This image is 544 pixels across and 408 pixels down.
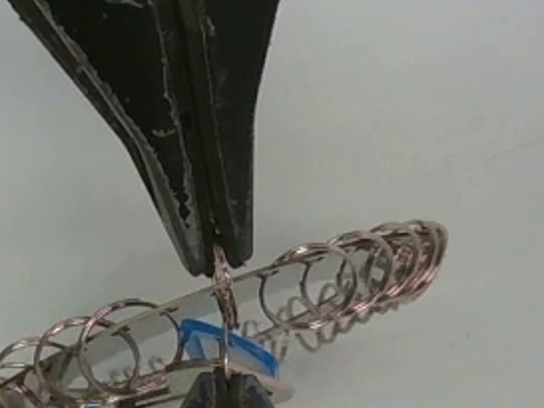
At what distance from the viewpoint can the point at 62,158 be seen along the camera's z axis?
351mm

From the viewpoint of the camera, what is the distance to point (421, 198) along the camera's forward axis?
40.7 cm

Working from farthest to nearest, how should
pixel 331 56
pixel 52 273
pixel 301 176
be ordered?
pixel 331 56 > pixel 301 176 > pixel 52 273

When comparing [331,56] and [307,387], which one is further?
[331,56]

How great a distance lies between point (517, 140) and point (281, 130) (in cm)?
13.8

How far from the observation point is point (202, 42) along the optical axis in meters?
0.12

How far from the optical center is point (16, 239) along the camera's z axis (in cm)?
32.9

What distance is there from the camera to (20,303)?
319 mm

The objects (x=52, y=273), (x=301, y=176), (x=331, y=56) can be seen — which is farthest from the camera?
(x=331, y=56)

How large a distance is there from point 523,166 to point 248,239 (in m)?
0.32

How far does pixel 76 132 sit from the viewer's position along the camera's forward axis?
1.177 feet

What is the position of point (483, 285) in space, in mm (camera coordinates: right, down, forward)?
(106, 42, 397)

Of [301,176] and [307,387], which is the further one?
[301,176]

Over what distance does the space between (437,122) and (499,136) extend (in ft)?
0.12

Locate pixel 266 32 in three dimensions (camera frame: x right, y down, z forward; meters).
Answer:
(-0.001, -0.026, 0.123)

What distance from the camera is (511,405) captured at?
37.3 cm

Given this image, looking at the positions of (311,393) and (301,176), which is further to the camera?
(301,176)

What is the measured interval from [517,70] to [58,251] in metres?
0.28

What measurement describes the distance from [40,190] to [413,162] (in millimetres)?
190

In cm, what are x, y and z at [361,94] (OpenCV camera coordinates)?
(4.6, -5.6, 42.1)

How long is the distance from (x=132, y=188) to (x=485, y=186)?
18.8 cm

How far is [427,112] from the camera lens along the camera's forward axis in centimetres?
43.0

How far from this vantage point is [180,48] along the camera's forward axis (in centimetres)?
12.3
